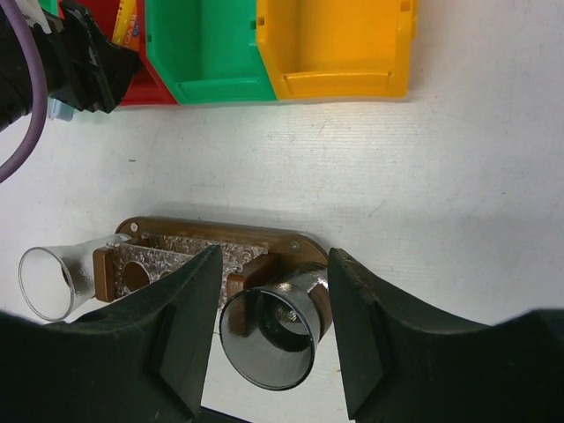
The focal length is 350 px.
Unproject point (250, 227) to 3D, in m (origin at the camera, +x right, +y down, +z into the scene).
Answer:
(-0.034, 0.020, 0.400)

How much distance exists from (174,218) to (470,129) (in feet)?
1.151

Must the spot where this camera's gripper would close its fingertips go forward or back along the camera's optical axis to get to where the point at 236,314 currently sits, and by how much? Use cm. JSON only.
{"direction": "forward", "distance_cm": 14.4}

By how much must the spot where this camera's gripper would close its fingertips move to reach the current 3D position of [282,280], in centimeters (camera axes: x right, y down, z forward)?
(0.5, 4.2, 15.2)

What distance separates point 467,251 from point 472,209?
0.040m

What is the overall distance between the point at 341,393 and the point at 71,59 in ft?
1.427

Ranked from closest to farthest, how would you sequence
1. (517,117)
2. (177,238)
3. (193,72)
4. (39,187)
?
(517,117), (193,72), (177,238), (39,187)

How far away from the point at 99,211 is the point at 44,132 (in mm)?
157

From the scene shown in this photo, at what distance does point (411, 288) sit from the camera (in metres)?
0.348

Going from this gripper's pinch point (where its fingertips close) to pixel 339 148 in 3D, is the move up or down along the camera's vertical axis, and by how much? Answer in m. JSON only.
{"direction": "up", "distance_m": 0.082}

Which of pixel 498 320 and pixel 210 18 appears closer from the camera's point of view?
pixel 498 320

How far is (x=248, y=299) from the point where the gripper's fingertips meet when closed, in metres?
0.161

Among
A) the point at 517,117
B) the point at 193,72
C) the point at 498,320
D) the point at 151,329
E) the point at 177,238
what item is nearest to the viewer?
the point at 151,329

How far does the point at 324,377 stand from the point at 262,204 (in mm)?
216

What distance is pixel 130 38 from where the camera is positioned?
379 mm

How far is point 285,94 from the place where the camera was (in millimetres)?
331

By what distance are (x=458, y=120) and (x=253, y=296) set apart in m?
0.241

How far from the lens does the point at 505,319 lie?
12.56 inches

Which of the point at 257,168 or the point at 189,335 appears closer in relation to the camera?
the point at 189,335

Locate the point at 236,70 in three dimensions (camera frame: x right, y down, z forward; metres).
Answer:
(-0.048, -0.154, 0.382)

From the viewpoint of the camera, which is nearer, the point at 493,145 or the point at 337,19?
the point at 493,145

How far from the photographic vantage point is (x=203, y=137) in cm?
41.8

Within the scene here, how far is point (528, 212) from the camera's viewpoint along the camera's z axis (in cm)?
29.9

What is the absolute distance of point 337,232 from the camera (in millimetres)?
370

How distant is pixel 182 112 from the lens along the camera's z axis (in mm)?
424

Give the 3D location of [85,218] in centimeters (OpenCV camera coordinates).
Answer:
(-29.6, 1.3, 52.3)

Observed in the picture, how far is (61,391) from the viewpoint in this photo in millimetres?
45
